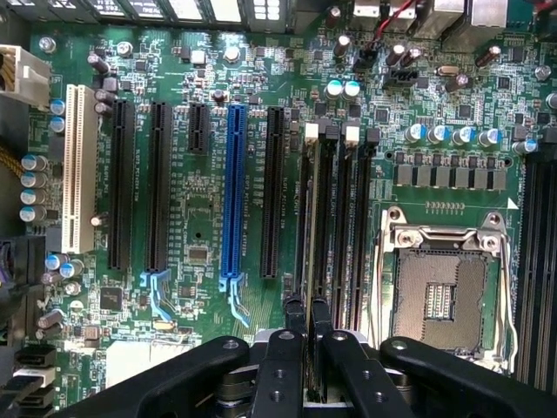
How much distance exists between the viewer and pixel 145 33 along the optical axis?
0.185m

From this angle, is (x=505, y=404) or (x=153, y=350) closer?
(x=505, y=404)

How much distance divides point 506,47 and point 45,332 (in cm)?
29.4

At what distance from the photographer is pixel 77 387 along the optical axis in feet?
0.628

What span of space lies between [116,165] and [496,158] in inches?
8.09

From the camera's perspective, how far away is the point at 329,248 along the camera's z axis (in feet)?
0.614

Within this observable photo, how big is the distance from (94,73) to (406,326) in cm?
22.0

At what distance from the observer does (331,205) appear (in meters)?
0.186

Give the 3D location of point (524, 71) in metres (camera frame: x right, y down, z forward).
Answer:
(0.136, -0.078, 0.187)

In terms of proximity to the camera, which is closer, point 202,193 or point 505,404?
point 505,404

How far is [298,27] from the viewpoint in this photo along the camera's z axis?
186mm

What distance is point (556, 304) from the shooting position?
189mm

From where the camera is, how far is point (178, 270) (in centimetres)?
19.0

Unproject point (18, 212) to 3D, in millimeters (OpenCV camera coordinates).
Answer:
(-142, 0, 186)

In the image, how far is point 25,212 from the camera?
0.586ft

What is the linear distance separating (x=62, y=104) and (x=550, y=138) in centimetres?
26.0

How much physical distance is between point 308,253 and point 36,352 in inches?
6.21

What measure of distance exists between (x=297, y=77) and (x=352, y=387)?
15.7 cm

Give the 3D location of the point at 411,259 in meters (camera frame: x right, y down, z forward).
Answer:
(0.073, 0.025, 0.187)

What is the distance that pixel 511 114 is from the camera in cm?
18.7
